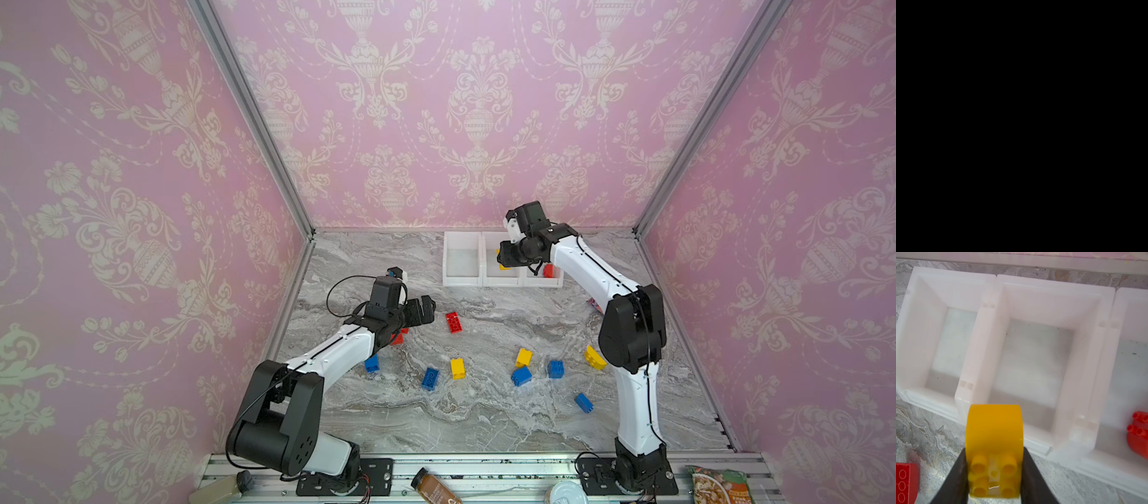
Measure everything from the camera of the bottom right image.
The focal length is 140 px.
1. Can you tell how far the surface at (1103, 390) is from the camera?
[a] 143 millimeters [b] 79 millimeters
[a]
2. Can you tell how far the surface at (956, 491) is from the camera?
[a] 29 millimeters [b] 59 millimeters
[b]
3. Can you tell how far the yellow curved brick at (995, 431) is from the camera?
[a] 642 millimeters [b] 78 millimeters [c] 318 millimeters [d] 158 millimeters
[b]
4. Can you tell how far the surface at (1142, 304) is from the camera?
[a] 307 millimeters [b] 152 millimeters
[b]
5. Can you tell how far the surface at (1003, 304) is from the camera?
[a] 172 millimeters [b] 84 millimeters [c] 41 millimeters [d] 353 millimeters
[a]
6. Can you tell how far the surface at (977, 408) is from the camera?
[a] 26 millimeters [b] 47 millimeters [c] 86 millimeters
[c]
